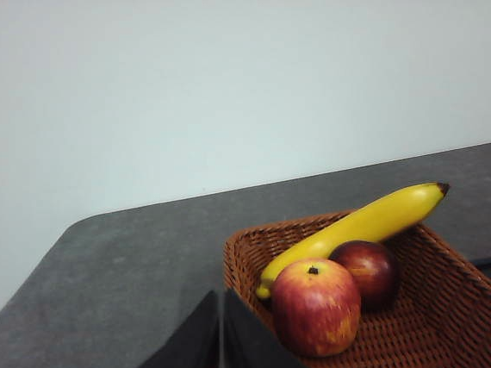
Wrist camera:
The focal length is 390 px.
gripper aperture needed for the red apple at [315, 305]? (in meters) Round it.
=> 0.07m
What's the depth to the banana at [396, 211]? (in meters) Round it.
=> 0.37m
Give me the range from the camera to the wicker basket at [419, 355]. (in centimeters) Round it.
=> 30cm
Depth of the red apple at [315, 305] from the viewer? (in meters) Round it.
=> 0.29m
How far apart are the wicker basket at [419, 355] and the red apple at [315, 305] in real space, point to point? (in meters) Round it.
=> 0.09m
